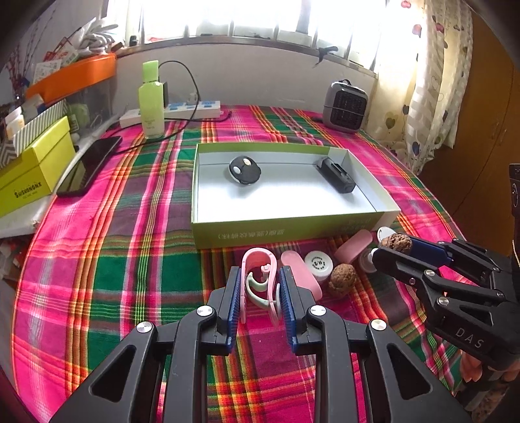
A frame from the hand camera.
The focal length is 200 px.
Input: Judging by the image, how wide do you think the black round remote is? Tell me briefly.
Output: Somewhere near 1.6 inches.
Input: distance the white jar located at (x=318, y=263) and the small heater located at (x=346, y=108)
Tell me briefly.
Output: Around 17.5 inches, point to point.
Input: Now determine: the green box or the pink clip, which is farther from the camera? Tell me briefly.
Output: The green box, by depth.
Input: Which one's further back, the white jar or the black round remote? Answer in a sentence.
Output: The black round remote is further away.
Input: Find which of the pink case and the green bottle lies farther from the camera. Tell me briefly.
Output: Probably the green bottle.
